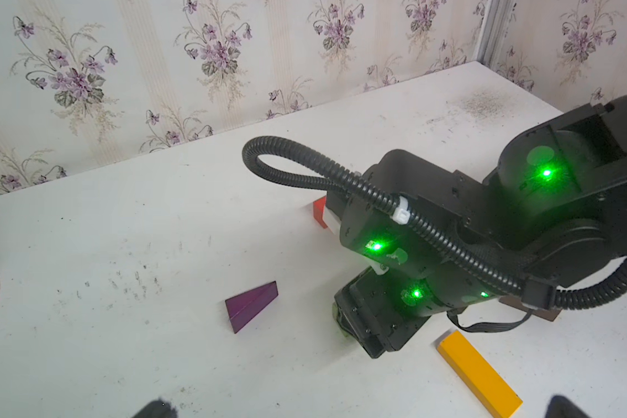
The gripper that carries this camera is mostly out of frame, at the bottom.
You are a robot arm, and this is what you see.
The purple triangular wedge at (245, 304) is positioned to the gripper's left.
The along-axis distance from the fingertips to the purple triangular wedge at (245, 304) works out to 258 mm.
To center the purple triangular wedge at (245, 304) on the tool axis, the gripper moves 125 mm to the left and 187 mm down.
